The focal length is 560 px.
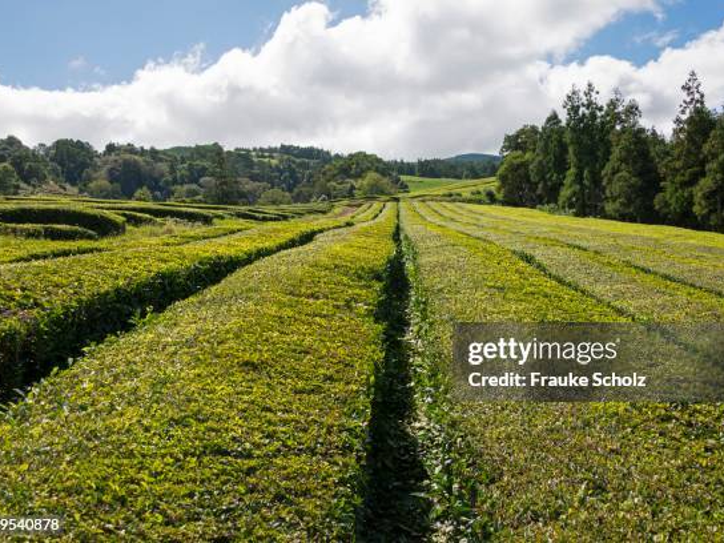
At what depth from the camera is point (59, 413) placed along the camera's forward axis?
8.66 m

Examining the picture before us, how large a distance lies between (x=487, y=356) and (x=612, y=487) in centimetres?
516

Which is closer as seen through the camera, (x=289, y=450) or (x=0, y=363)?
(x=289, y=450)

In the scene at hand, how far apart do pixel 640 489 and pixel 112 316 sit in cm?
1327

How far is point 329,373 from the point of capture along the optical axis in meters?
10.9

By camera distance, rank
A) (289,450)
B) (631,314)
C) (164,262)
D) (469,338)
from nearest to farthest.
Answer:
1. (289,450)
2. (469,338)
3. (631,314)
4. (164,262)

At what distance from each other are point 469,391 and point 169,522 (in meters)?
6.28

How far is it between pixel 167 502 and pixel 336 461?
2273 millimetres

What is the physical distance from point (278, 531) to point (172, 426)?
9.04ft

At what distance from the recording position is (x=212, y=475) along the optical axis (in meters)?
7.16

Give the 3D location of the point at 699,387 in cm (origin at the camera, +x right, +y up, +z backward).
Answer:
(644, -222, -1046)

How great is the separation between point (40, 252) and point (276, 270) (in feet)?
30.6

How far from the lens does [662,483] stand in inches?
288

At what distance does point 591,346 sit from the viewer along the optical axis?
12715 millimetres

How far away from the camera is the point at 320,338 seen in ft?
42.8

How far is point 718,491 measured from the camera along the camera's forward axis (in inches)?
283

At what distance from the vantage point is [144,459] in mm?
7338

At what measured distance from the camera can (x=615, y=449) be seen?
27.4 ft

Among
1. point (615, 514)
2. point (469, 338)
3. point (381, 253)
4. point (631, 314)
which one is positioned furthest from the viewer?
point (381, 253)

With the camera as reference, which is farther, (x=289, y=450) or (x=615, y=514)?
(x=289, y=450)

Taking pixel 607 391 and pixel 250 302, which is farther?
pixel 250 302

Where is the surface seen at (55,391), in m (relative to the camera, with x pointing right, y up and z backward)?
(-5.20, -2.05, -9.64)

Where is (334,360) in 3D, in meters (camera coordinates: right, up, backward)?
(-0.57, -1.85, -11.69)
